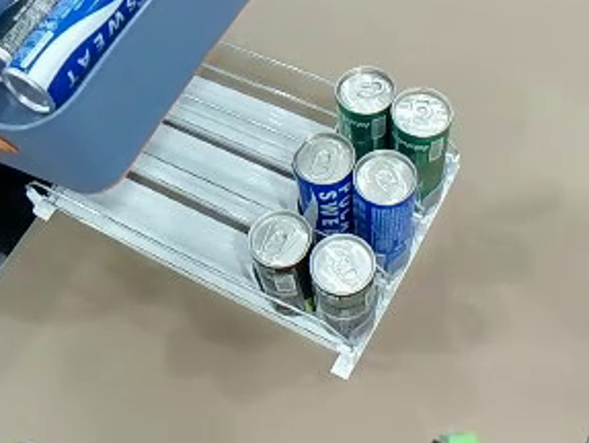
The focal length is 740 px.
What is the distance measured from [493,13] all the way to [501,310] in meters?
0.38

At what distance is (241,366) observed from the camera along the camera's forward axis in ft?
2.20

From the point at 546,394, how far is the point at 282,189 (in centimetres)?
32.9

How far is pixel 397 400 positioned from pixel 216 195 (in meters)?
0.28

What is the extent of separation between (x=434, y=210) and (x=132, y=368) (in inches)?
12.95

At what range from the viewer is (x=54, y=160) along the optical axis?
1.650ft

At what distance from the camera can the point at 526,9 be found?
0.84 m

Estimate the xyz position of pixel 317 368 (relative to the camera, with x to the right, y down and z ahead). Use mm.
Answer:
(21, 133, 663)

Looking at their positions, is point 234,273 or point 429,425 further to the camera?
point 234,273

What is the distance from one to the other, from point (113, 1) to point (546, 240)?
18.19 inches

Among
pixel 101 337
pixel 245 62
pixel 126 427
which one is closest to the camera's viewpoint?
pixel 126 427

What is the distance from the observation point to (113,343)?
0.69 meters

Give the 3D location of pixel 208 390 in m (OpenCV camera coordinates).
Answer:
(-0.078, 0.155, 0.660)

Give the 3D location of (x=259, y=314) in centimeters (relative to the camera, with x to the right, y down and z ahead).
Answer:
(-3.2, 8.8, 69.1)

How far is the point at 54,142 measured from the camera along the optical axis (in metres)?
0.48

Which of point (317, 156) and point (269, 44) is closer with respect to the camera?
point (317, 156)

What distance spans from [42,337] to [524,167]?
1.708 feet

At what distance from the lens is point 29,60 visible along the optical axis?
0.53 m

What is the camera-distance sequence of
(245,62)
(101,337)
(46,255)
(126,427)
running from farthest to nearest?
(245,62)
(46,255)
(101,337)
(126,427)

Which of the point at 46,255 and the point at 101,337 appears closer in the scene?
the point at 101,337

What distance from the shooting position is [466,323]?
0.67 metres

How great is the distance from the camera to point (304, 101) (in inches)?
31.62

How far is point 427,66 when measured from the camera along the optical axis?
2.665ft
